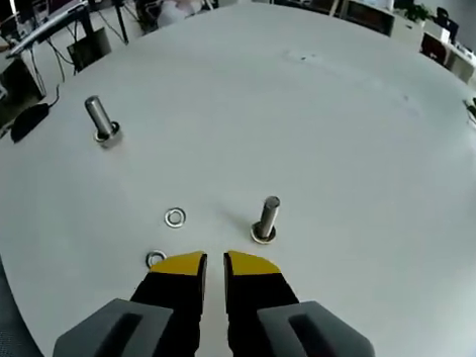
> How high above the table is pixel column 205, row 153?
Around 0.0 cm
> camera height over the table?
Around 16.8 cm
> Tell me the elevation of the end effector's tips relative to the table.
Around 3.5 cm
